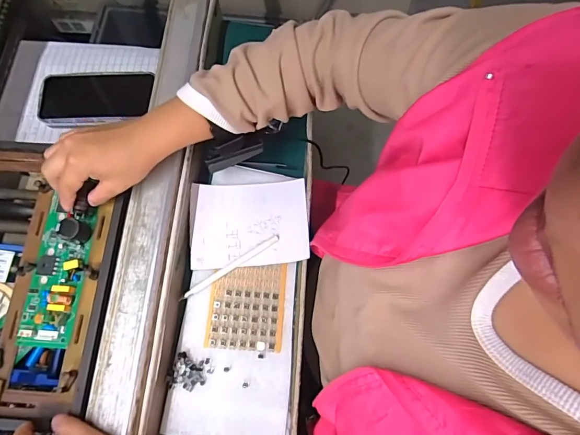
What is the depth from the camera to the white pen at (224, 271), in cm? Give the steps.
Edges: (181, 299), (278, 235)
True span parallel to the image plane: about 13.7 cm
Span in the image = sqrt((278 - 181)^2 + (299 - 235)^2) = 116 px
Focal length: about 380 px
Distance from the camera = focal length * true span / span in the image = 380 * 13.7 / 116 = 44.9 cm
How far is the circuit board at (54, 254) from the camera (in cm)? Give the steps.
Edges: (53, 200), (51, 347)
True span parallel to the image plane: about 15.6 cm
Span in the image = sqrt((53 - 51)^2 + (347 - 200)^2) = 147 px
Distance from the camera = focal length * true span / span in the image = 380 * 15.6 / 147 = 40.3 cm
